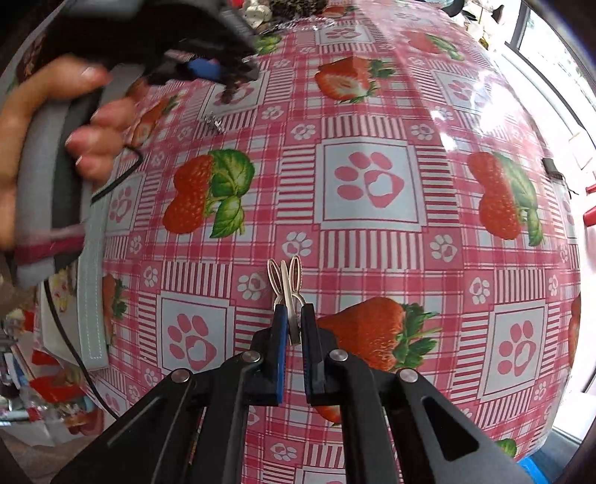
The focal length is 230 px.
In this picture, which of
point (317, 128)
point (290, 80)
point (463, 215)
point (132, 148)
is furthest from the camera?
point (132, 148)

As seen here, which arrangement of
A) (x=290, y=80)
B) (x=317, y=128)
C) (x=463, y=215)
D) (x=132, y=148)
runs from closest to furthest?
(x=463, y=215) → (x=317, y=128) → (x=290, y=80) → (x=132, y=148)

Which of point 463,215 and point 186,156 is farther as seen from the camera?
point 186,156

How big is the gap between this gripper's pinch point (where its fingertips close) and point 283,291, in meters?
0.017

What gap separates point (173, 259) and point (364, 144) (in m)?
0.175

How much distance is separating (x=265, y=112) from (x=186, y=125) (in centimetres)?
9.6

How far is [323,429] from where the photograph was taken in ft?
0.388

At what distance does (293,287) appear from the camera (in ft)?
0.460

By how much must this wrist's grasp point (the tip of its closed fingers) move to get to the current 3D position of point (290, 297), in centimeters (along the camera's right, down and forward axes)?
(-0.2, -1.1, 0.5)

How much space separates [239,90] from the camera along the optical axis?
0.198 meters

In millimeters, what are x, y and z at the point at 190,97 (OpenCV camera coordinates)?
(-128, -197, 217)

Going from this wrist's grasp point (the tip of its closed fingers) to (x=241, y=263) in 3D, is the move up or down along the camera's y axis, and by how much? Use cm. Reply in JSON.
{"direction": "up", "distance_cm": 3.0}

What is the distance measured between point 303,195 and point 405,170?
0.076 m

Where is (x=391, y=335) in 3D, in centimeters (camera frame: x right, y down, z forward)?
(6.0, 4.9, 12.3)

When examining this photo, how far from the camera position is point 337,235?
14.3 centimetres

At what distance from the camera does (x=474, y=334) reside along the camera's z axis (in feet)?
0.359

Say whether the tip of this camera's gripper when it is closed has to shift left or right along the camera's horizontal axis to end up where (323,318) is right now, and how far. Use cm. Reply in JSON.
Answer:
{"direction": "right", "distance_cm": 1.8}

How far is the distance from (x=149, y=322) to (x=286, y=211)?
0.150 meters

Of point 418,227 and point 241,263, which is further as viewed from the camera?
point 241,263

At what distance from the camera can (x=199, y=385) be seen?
0.207 ft

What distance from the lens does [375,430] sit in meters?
0.041

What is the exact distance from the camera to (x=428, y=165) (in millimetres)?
138

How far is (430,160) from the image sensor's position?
138 mm

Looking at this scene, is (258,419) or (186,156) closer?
(258,419)

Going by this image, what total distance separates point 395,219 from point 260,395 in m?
0.126

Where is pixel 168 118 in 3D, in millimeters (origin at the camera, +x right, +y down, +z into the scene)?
(-153, -168, 217)

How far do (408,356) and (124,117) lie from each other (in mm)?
208
